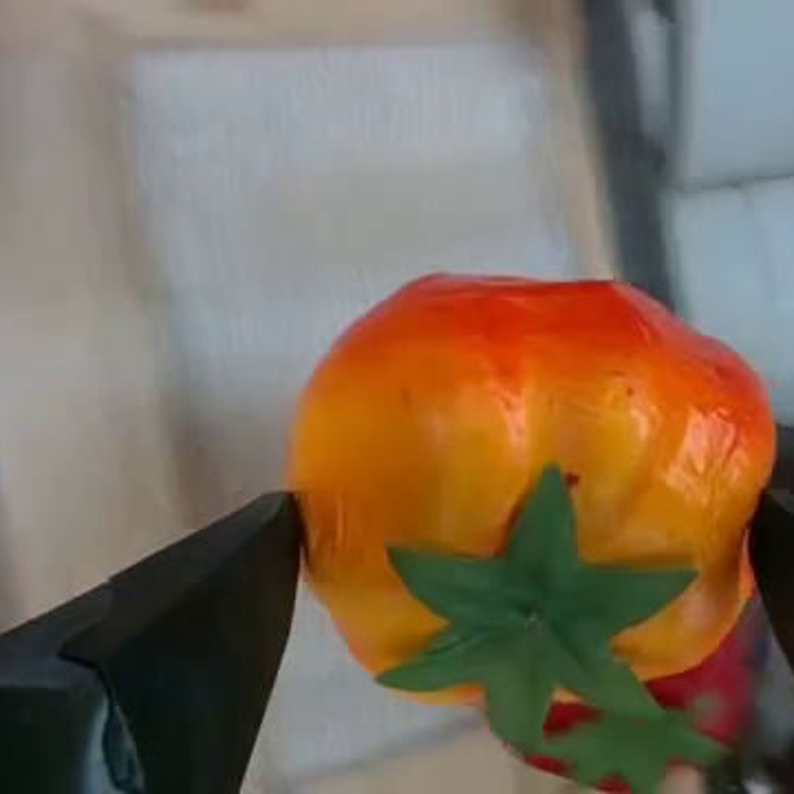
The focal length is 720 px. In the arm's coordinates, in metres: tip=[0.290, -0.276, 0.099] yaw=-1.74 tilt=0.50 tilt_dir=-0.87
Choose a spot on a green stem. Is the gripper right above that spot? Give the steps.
Green stem: pixel (532, 519)
Spot straight below the gripper: (527, 528)
Error right in the image ≈ -0.007 m
Error up in the image ≈ 0.004 m
Image right, in the arm's axes = (cos(yaw), sin(yaw)) = (cos(-1.74), sin(-1.74)) = (-0.168, -0.986)
Image up, in the arm's axes = (-sin(yaw), cos(yaw)) = (0.986, -0.168)
Move = error right · image right + error up · image up = -0.007 · (-0.168, -0.986) + 0.004 · (0.986, -0.168) = (0.005, 0.006) m
Goal = tip + move = (0.290, -0.276) + (0.005, 0.006) = (0.295, -0.270) m
Length of the move = √(0.005² + 0.006²) = 0.008 m
Lined up (within 0.02 m)? 0.008 < 0.02, so yes
